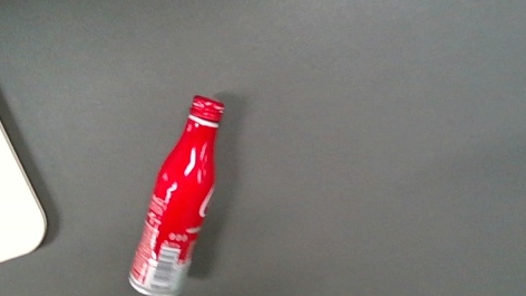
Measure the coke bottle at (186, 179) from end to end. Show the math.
True size ~ 18.5 cm
Edge pixels: (150, 295), (211, 99)
Size in pixels = sqrt((211 - 150)**2 + (295 - 99)**2) = 205 px
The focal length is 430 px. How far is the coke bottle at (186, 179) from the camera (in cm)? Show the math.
Depth = focal length * true size / size in pixels = 430 * 18.5 / 205 = 38.8 cm
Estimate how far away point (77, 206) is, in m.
0.424
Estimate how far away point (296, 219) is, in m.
0.426
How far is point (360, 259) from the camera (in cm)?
43.5
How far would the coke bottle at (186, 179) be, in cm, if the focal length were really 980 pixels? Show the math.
Depth = focal length * true size / size in pixels = 980 * 18.5 / 205 = 88.4 cm
